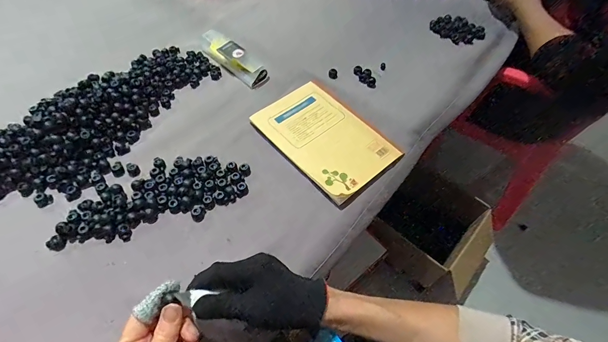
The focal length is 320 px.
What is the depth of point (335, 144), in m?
0.49
